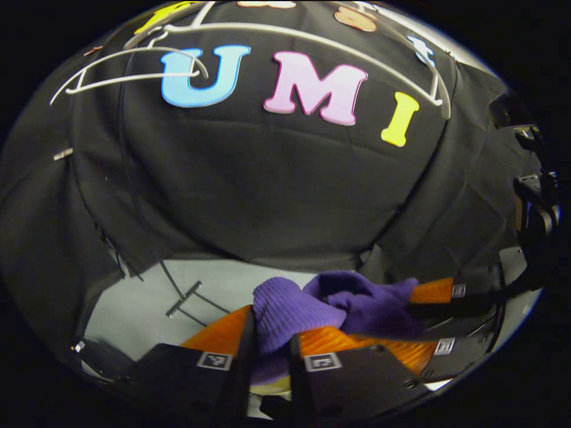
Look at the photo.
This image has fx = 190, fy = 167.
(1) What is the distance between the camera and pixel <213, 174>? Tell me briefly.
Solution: It's roughly 67.3 cm from the lens.
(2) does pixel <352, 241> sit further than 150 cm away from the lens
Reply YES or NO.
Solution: NO
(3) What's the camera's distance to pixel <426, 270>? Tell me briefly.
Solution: Roughly 73.6 cm.
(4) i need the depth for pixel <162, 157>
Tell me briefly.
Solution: 58.7 cm, roughly.
